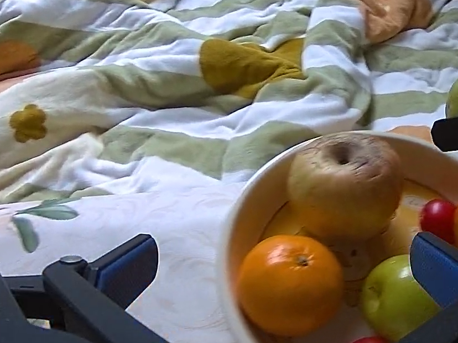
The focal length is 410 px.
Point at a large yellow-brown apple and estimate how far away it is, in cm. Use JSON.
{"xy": [346, 178], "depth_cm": 22.6}
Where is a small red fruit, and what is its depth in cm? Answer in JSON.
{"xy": [438, 213], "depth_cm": 25.2}
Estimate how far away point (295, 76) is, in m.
0.603
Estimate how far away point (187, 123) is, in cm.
61.0
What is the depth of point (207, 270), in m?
0.256
